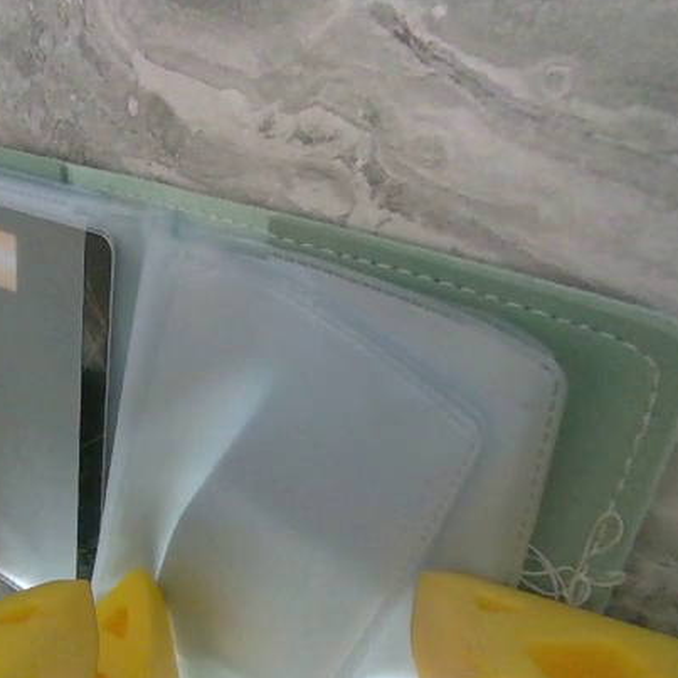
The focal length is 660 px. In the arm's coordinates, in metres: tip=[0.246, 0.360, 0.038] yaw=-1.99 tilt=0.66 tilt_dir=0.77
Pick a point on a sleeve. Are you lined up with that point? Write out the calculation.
Sleeve: pixel (2, 392)
Where the gripper would land if it went straight down: (318, 555)
Error right in the picture: about -0.079 m
Error up in the picture: about 0.017 m
Picture right, in the arm's axes = (cos(yaw), sin(yaw)) = (cos(-1.99), sin(-1.99)) = (-0.407, -0.913)
Picture up, in the arm's axes = (-sin(yaw), cos(yaw)) = (0.913, -0.407)
Move = error right * picture right + error up * picture up = -0.079 * (-0.407, -0.913) + 0.017 * (0.913, -0.407) = (0.048, 0.065) m
Target = tip + move = (0.246, 0.360) + (0.048, 0.065) = (0.294, 0.425) m
Distance to move = sqrt(0.048^2 + 0.065^2) = 0.081 m
Lined up (within 0.02 m)? 0.081 >= 0.02, so no
